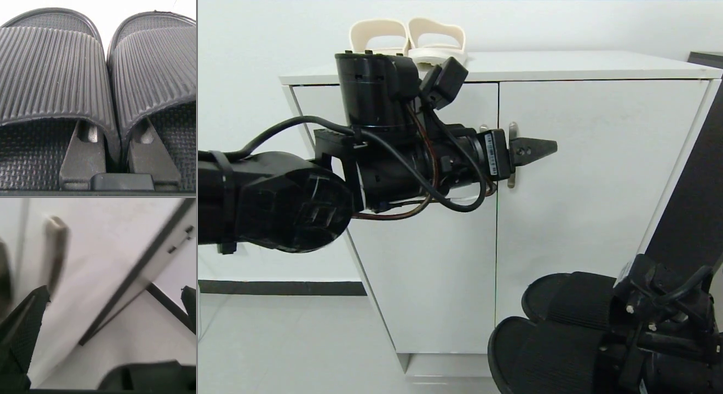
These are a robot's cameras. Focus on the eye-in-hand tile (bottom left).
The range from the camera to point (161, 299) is 107 centimeters.
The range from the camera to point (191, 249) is 86 centimeters.
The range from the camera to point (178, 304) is 103 centimeters.
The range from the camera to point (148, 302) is 109 centimeters.
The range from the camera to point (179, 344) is 97 centimeters.
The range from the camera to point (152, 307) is 107 centimeters.
